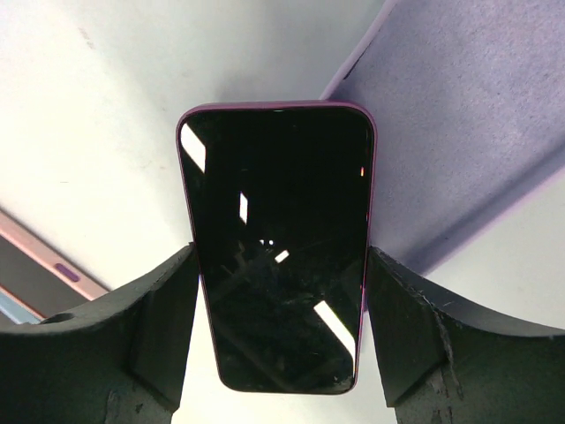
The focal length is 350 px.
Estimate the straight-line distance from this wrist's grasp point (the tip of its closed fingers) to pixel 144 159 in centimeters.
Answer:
8.6

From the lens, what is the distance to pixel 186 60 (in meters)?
0.141

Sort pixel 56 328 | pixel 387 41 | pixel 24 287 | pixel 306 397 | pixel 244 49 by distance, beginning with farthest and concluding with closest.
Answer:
pixel 24 287 > pixel 306 397 > pixel 244 49 > pixel 387 41 > pixel 56 328

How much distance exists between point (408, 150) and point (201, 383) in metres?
0.230

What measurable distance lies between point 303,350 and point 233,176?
86mm

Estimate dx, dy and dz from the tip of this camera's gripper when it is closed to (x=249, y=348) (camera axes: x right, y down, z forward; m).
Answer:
(-0.016, 0.045, 0.009)

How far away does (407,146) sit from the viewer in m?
0.123

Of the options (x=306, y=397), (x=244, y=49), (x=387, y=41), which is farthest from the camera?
(x=306, y=397)

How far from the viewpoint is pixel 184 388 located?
272mm

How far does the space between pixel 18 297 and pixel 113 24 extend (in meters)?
0.236

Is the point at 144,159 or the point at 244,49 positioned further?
the point at 144,159

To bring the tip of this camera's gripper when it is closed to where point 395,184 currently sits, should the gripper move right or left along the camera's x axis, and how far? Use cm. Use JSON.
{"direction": "right", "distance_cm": 4.2}

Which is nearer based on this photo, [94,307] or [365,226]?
[94,307]

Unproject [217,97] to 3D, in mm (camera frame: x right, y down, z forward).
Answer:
(-29, -49, 144)

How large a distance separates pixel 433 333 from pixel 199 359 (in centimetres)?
20.5

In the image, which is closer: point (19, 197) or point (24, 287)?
point (19, 197)

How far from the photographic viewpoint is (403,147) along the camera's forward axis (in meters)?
0.123

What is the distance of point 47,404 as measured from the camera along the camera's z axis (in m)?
0.057

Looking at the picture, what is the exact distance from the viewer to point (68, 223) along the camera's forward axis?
0.220m

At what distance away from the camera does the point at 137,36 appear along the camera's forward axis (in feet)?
0.469

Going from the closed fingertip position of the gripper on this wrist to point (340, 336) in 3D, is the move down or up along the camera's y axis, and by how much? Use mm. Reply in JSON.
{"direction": "down", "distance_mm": 37}

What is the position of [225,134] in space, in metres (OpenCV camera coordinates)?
(-0.021, -0.028, 0.121)

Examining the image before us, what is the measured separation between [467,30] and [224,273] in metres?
0.119

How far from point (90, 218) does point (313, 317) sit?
151mm

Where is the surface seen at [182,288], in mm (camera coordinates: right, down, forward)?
(-36, 26, 120)

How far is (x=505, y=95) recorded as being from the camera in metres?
0.105

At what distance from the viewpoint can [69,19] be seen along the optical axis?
150mm
